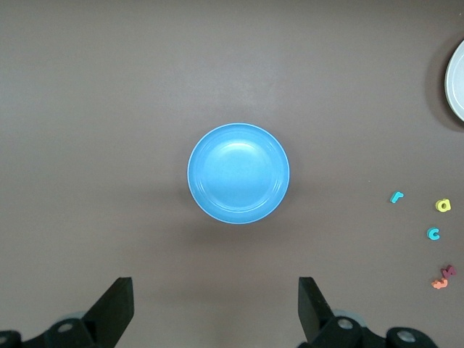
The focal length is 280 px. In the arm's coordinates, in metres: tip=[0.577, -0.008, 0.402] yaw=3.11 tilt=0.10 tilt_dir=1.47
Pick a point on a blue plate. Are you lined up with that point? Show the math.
Blue plate: at (239, 168)
Going straight down, the gripper lands at: (230, 171)
Gap right in the image ≈ 0.019 m
Gap up in the image ≈ 0.006 m
Image right, in the arm's axes = (cos(yaw), sin(yaw)) = (cos(3.11), sin(3.11)) = (-1.000, 0.032)
Image up, in the arm's axes = (-sin(yaw), cos(yaw)) = (-0.032, -1.000)
Move = gap right · image right + gap up · image up = 0.019 · (-1.000, 0.032) + 0.006 · (-0.032, -1.000) = (-0.019, -0.005) m
Target = tip + move = (0.577, -0.008) + (-0.019, -0.005) = (0.558, -0.013) m
Length of the move = √((-0.019)² + (-0.005)²) = 0.01965 m
Lined up (within 0.02 m)? 0.01965 < 0.02, so yes
